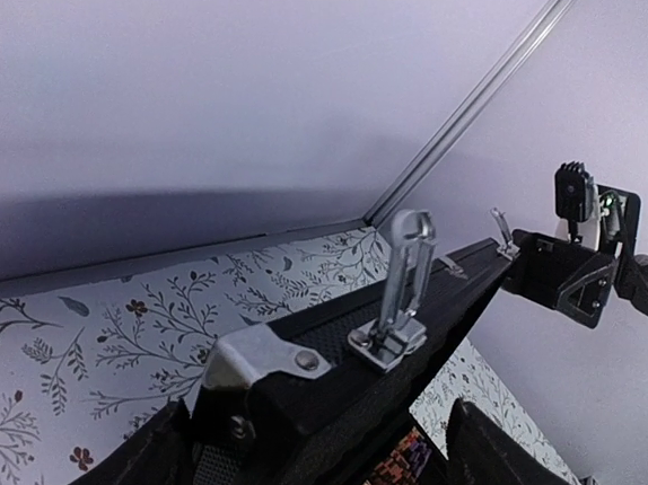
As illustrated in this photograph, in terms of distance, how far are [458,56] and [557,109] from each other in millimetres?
229

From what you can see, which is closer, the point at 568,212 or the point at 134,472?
the point at 134,472

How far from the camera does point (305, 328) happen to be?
9.7 cm

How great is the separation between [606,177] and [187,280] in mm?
647

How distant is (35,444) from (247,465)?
0.220 m

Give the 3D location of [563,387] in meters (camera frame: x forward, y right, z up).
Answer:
(0.582, 0.441, -0.270)

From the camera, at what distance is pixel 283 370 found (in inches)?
3.17

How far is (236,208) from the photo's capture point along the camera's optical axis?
16.81 inches

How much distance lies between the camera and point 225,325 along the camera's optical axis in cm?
36.4

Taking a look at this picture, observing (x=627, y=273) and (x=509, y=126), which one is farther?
(x=509, y=126)

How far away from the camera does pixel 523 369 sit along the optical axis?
624 millimetres

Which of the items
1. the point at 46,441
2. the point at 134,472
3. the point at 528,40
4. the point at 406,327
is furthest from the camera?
the point at 528,40

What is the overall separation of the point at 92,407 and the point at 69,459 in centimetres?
4.5

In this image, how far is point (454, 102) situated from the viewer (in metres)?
0.595

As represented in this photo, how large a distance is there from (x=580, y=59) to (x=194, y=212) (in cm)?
65.9

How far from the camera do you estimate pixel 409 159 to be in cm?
67.4

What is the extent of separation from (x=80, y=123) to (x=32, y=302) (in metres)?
0.153

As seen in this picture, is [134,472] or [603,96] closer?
[134,472]

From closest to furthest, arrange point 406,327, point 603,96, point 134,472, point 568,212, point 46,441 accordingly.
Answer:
point 134,472, point 406,327, point 46,441, point 568,212, point 603,96

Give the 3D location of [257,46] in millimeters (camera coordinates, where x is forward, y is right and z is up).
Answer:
(263, -50, 148)

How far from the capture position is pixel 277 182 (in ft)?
1.450

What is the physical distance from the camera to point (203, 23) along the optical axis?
8.49 inches

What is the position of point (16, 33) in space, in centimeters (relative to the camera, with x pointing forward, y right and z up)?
(13.6, -16.2, 10.9)
